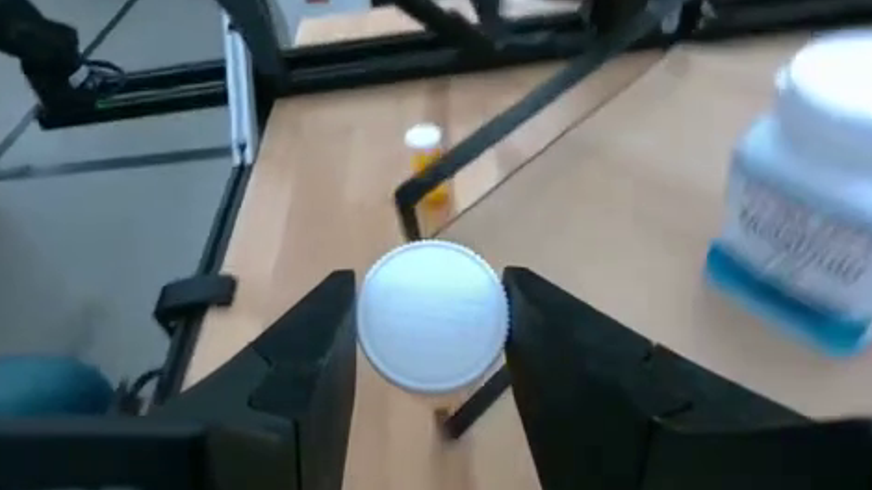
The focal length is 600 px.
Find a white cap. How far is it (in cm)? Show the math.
Pixel: (433, 309)
Edges: (432, 242), (432, 392)
Size in pixels = 392 - 242 = 150 px
True size ~ 2.5 cm
Distance = focal length * true size / size in pixels = 600 * 2.5 / 150 = 10.0 cm
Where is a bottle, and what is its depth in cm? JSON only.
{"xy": [841, 216], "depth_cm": 14.9}
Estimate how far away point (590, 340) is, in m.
0.075
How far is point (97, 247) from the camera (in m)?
1.838
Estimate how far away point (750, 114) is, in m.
0.263
